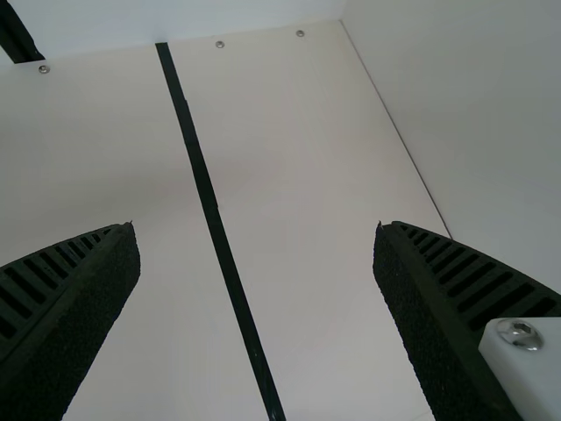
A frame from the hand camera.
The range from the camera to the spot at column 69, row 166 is 441 millimeters.
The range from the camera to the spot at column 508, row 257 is 415 millimeters.
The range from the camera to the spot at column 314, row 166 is 497 millimeters.
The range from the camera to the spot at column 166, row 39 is 533 millimeters.
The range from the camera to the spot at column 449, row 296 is 78 millimeters.
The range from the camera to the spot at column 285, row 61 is 559 millimeters.
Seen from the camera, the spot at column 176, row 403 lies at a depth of 365 millimeters.
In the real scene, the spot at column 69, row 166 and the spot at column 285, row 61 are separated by 355 millimeters, point to point.
